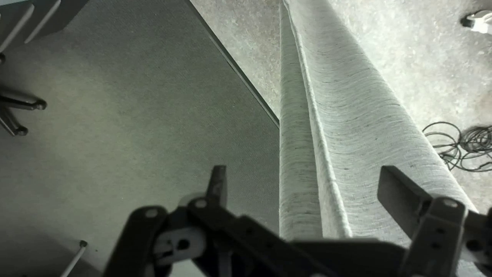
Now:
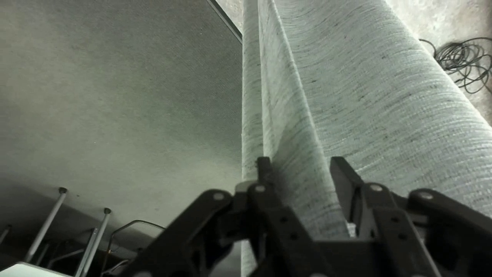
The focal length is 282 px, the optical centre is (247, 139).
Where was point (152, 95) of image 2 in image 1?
[183, 158]
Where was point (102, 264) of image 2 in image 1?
out of view
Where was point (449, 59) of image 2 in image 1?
[475, 142]
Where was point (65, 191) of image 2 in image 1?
[85, 244]
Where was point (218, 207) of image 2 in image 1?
on the gripper
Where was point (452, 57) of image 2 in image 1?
[479, 140]
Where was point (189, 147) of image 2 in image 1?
hidden
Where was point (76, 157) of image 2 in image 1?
[102, 211]
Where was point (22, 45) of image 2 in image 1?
[78, 108]
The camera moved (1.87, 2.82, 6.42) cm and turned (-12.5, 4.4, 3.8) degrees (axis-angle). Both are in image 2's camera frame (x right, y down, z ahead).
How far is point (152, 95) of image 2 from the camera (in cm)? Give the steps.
In image 1: (183, 158)
Lens distortion: small
Corrected for the turn = (183, 158) rotated by (12.5, -4.4, -3.8) degrees = (159, 101)
Parallax in x = 159 - 152 = 7 px, too small to triangulate
Depth ~ 189.0 cm
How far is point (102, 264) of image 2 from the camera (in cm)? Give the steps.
In image 1: out of view, so can't triangulate
Depth ~ 341.1 cm
